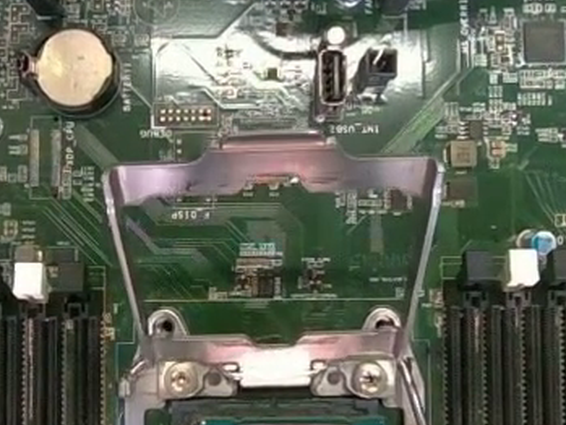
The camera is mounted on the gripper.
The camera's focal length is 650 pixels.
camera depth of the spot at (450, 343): 6 in.
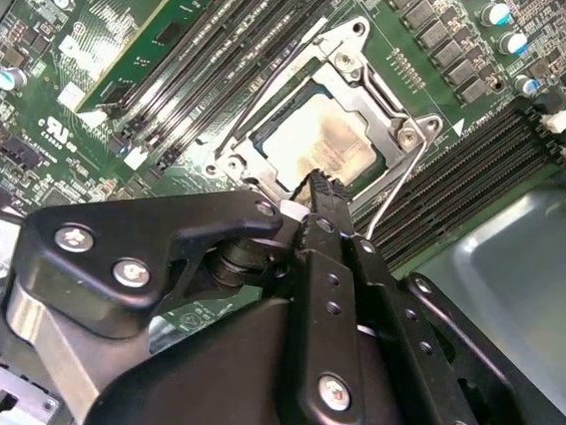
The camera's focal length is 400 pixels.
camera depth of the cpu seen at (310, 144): 7 in.
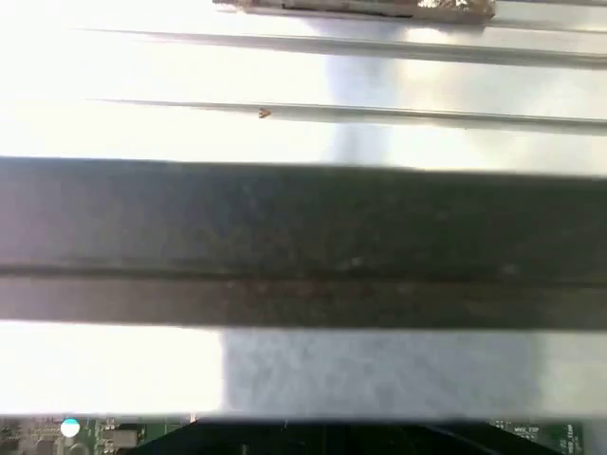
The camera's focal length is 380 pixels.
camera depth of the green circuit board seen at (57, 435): 7 in.
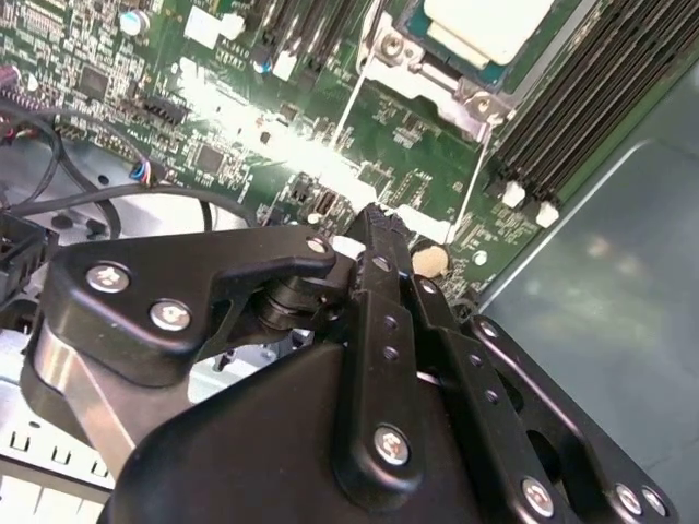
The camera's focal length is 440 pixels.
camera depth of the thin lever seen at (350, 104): 8 in.
